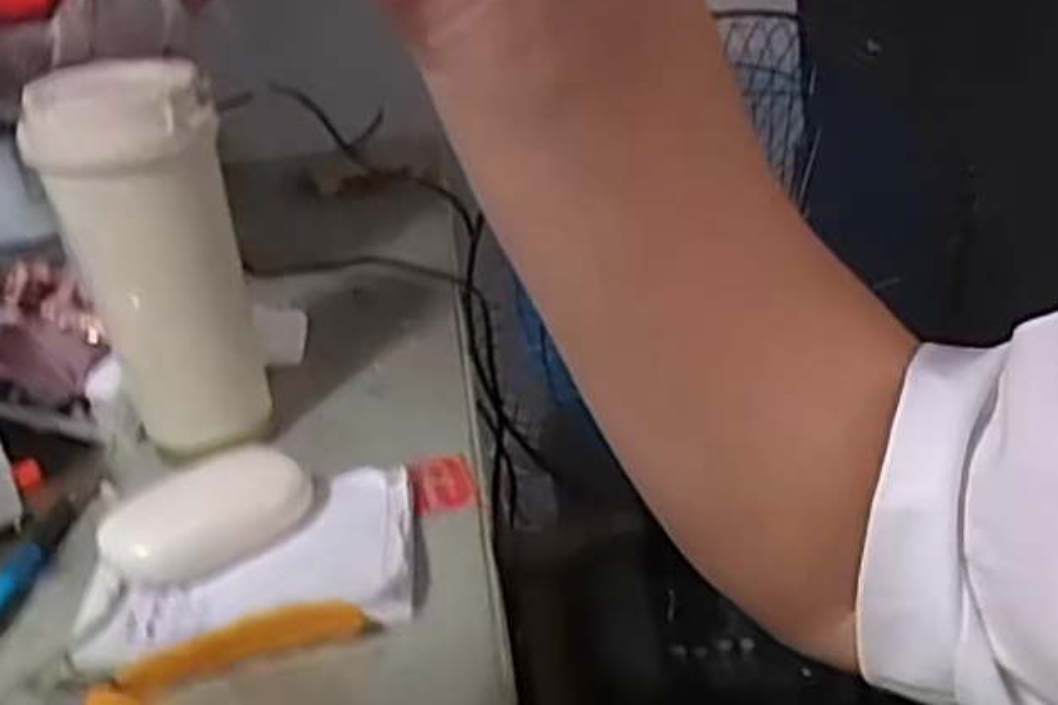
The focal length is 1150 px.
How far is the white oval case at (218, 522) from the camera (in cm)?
52.7
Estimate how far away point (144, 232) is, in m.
0.549
